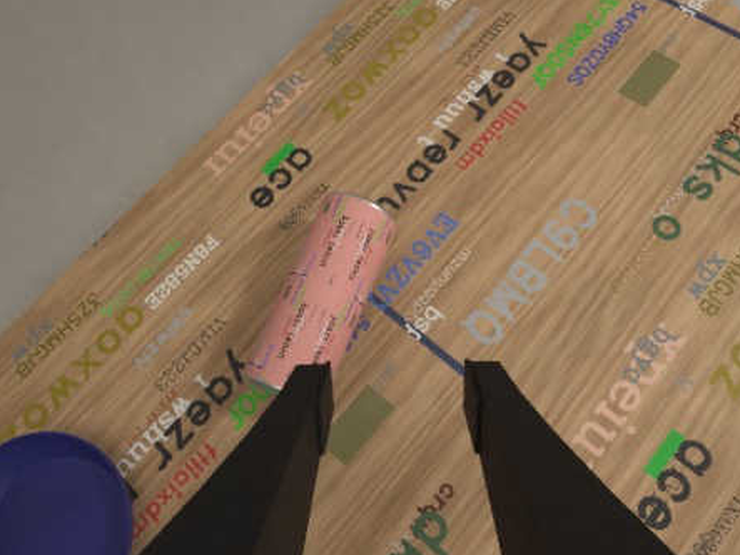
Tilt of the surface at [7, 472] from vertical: 39°
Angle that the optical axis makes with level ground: 69°
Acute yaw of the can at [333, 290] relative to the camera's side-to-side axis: 67°
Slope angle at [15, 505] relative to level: 0°
